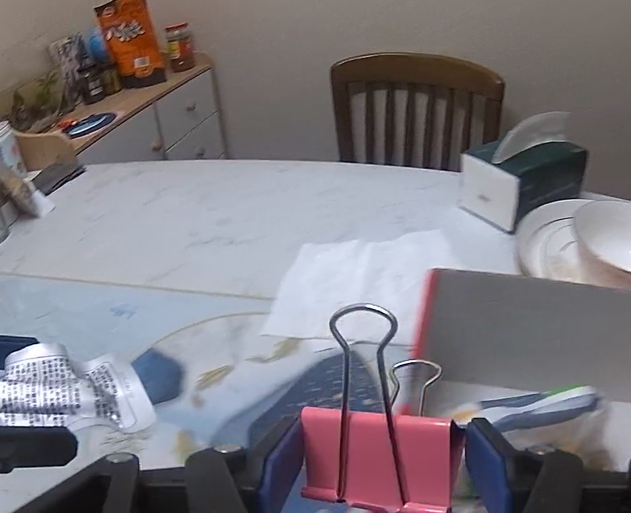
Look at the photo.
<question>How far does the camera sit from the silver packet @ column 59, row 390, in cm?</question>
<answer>Approx. 19.8 cm</answer>
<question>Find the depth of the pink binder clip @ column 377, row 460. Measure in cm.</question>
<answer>Approx. 13.4 cm</answer>
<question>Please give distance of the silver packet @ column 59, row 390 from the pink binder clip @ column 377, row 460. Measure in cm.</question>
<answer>Approx. 15.0 cm</answer>
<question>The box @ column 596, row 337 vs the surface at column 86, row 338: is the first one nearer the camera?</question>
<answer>Yes</answer>
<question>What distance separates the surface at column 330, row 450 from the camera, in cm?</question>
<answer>Approx. 14.0 cm</answer>
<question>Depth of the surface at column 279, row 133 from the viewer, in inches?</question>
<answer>Approx. 56.4 in</answer>
